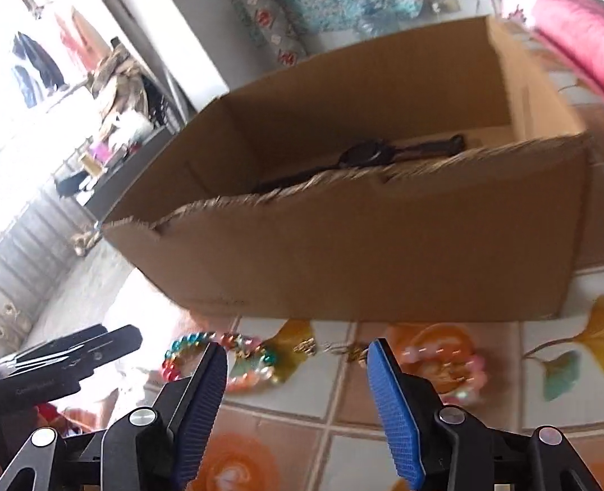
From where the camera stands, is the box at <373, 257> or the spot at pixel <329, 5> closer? The box at <373, 257>, it seems.
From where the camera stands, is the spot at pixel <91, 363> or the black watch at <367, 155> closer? The spot at pixel <91, 363>, it seems.
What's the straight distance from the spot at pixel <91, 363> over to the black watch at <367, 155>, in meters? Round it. About 0.28 meters, straight-line.
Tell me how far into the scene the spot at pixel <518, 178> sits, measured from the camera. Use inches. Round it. Depth: 4 inches.
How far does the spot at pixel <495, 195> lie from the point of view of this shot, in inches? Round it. It's about 4 inches away.
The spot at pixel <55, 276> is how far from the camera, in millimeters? Somewhere near 1990 millimeters.
